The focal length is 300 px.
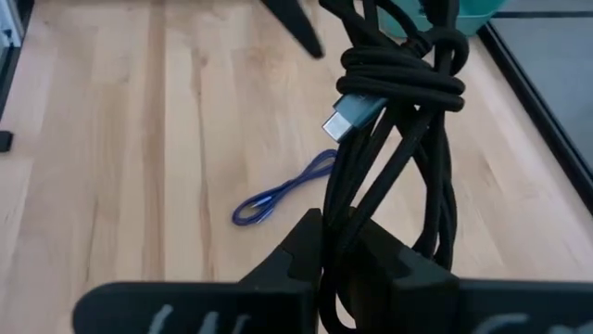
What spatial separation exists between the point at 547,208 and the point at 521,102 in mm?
177

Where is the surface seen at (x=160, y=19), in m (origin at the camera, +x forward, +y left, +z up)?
(0.460, 0.212, 0.231)

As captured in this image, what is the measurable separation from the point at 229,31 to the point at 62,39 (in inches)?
9.14

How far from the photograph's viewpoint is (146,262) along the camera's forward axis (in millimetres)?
305

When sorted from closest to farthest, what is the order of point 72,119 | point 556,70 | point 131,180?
point 131,180, point 72,119, point 556,70

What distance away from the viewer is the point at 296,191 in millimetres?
357

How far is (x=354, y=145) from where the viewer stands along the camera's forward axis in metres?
0.10

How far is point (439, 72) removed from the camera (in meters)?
0.09

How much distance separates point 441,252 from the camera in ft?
0.34

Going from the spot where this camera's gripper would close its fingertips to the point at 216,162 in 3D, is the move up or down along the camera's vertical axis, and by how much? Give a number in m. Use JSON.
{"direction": "up", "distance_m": 0.027}

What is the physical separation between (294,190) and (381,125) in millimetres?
271

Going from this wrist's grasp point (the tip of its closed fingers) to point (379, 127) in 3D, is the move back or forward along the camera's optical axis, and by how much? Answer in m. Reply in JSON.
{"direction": "back", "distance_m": 0.018}

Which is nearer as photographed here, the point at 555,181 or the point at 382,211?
the point at 382,211

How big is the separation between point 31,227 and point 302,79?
1.190 ft

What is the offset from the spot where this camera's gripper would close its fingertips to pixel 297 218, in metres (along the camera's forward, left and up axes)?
(0.234, 0.011, -0.037)

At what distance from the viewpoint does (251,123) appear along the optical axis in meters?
0.39

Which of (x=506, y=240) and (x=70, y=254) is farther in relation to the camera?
(x=506, y=240)

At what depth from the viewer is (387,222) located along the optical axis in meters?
0.35

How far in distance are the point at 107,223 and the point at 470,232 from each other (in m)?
0.41

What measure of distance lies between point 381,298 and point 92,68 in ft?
1.58

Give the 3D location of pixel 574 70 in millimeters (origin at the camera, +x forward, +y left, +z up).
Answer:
(1718, -1584, 565)

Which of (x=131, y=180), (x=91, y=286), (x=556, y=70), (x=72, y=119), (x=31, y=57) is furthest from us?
(x=556, y=70)

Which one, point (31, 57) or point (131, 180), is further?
point (31, 57)

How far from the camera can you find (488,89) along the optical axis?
474mm

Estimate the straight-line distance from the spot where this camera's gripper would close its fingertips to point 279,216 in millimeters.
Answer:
237

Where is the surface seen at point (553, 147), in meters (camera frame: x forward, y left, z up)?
(0.435, -0.371, 0.031)

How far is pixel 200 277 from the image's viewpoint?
30.4 cm
